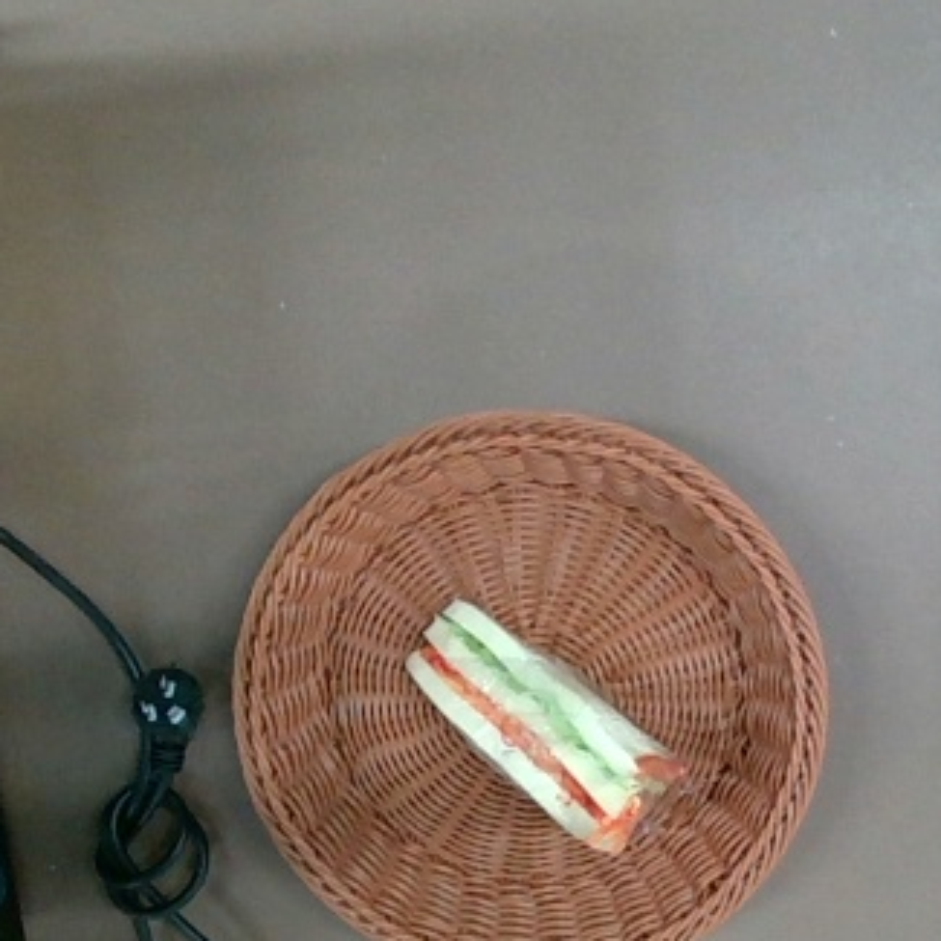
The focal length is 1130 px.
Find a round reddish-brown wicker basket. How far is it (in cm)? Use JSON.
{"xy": [331, 794], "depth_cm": 59.3}
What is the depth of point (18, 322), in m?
0.57
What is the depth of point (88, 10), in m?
0.54
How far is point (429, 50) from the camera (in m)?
0.54
